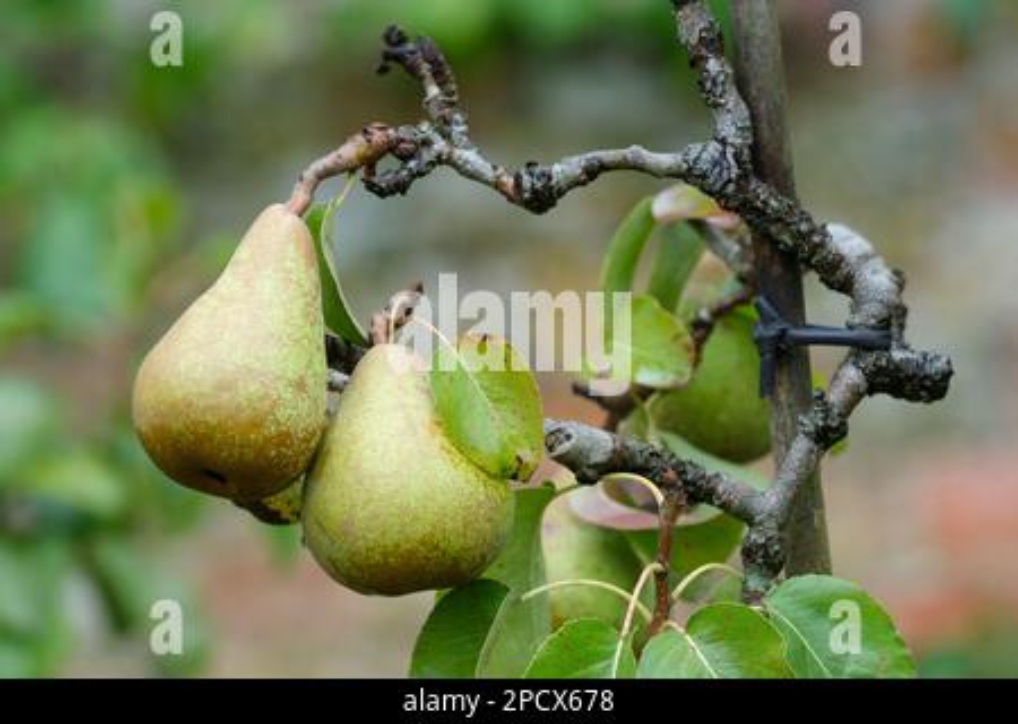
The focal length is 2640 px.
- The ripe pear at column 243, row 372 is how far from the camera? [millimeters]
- 811 mm.
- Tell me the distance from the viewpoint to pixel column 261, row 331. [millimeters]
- 820 mm.
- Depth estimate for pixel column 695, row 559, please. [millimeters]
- 953 mm.
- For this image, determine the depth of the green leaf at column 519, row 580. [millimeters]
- 908 mm.
